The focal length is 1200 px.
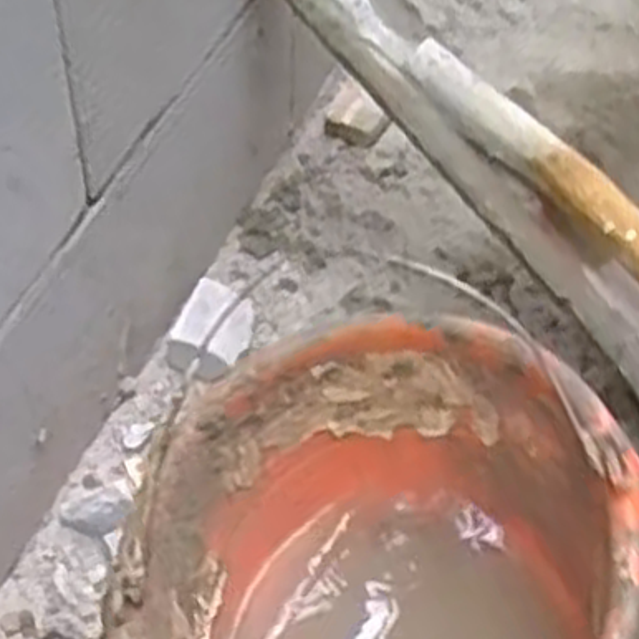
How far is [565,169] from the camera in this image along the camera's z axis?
0.94m

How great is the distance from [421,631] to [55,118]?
0.38 metres

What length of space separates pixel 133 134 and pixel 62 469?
0.818 feet

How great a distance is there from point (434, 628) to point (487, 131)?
44.7cm

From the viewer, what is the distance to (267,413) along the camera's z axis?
59.4 cm

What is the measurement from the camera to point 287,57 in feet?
3.58

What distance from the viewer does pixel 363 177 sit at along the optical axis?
1209 millimetres

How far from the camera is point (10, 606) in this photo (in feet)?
2.76

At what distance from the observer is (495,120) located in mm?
945

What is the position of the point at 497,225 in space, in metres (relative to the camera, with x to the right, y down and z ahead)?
(0.141, -0.072, 0.965)

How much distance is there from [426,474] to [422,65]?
0.42 metres

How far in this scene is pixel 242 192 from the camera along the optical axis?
108.9 cm

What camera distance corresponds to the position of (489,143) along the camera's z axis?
3.120 ft

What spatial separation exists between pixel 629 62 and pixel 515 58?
12.9 centimetres

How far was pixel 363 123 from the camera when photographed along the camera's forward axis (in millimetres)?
1208

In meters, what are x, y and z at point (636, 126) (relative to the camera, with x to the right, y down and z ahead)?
(0.327, -0.196, 1.273)

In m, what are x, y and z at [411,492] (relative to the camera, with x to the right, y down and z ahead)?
(0.049, 0.093, 0.634)
